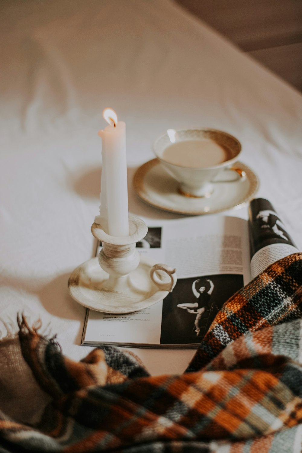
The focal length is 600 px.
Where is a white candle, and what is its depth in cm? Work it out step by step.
Position in the image: (114, 176)
Endpoints: (113, 110), (115, 235)
Span in the image = √((115 − 113)² + (235 − 110)²) = 125 px
Real span ≈ 12.2 cm
Depth = focal length × real span / span in the image = 600 × 12.2 / 125 = 58.6 cm
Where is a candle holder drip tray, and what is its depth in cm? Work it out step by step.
Position in the image: (121, 274)
Endpoints: (68, 286), (174, 269)
Span in the image = √((174 − 68)² + (286 − 269)²) = 107 px
Real span ≈ 11.4 cm
Depth = focal length × real span / span in the image = 600 × 11.4 / 107 = 63.9 cm
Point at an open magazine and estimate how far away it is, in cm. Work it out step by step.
Position in the image: (197, 276)
Endpoints: (87, 345), (277, 214)
Span in the image = √((277 − 87)² + (345 − 214)²) = 231 px
Real span ≈ 26.1 cm
Depth = focal length × real span / span in the image = 600 × 26.1 / 231 = 67.8 cm
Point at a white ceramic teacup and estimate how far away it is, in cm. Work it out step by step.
Position in the image: (197, 158)
Endpoints: (155, 154), (235, 161)
Span in the image = √((235 − 155)² + (161 − 154)²) = 80 px
Real span ≈ 11.0 cm
Depth = focal length × real span / span in the image = 600 × 11.0 / 80 = 82.5 cm
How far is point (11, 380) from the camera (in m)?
0.536
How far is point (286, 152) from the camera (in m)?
0.896
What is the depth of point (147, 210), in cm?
80.2
